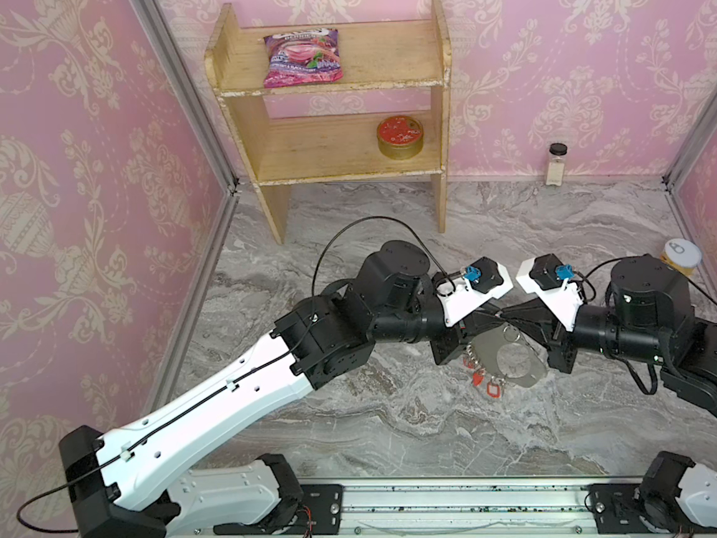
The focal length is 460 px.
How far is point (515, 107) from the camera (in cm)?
109.9
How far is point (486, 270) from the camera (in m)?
0.52
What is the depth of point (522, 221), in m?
1.15
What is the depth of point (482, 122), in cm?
113.2
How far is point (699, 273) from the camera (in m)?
1.05
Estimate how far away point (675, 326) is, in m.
0.46
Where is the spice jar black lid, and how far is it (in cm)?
(557, 151), 117.3 cm
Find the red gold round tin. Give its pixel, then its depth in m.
(399, 138), 0.965 m
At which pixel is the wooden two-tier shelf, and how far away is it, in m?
(280, 153), 0.990 m
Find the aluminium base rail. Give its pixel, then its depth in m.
(344, 507), 0.765 m
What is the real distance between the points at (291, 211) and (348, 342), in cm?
76.7
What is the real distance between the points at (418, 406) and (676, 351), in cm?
51.3
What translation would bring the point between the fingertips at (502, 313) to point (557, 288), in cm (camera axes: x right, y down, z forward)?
4.4, -5.0, -11.1
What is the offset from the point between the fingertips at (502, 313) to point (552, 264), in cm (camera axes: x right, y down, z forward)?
3.8, -7.8, -11.0
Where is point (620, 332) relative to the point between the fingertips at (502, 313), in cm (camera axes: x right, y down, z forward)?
11.5, -0.1, -11.1
